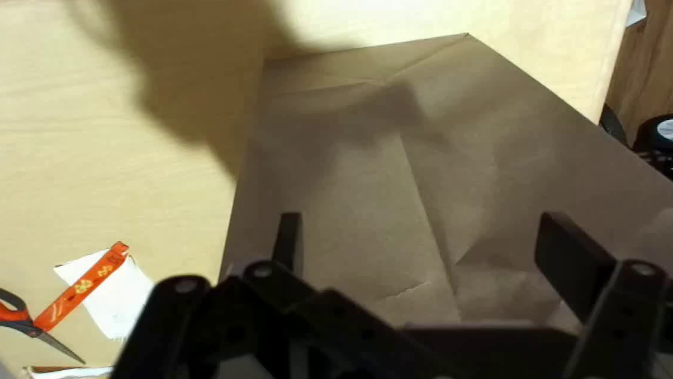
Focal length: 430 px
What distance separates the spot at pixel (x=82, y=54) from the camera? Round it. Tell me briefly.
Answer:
Somewhere near 43 centimetres.
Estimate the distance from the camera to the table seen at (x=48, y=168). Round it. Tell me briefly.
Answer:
Looks like 51 centimetres.
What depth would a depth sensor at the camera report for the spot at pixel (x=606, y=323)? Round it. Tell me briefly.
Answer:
About 9 centimetres from the camera.
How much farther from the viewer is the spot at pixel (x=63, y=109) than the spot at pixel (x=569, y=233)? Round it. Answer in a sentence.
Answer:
My estimate is 33 centimetres.
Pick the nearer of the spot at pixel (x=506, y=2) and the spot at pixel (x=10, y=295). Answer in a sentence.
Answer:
The spot at pixel (x=506, y=2) is closer to the camera.
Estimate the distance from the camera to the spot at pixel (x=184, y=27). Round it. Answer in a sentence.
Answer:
It's roughly 43 centimetres from the lens.
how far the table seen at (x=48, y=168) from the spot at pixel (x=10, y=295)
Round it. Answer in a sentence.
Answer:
I'd say 24 centimetres.
